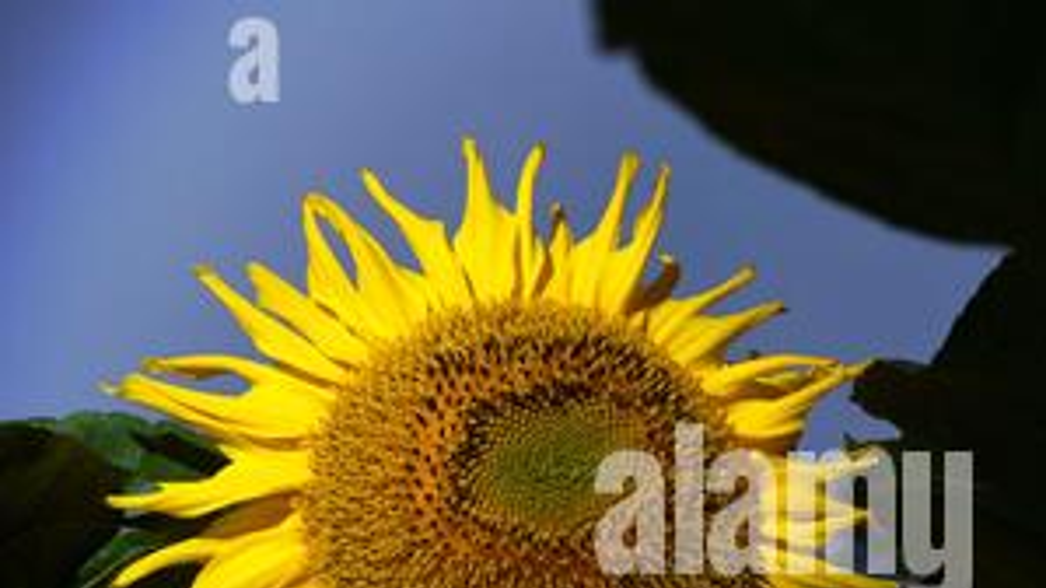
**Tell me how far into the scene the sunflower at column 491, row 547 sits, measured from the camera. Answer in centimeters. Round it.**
101

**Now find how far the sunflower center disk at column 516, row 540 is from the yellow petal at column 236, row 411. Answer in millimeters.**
111

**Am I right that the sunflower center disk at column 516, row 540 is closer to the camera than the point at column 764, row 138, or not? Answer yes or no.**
no

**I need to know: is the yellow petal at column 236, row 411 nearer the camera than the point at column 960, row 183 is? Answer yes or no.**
no

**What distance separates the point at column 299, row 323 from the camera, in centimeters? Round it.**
105

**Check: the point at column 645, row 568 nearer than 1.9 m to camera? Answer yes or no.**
yes

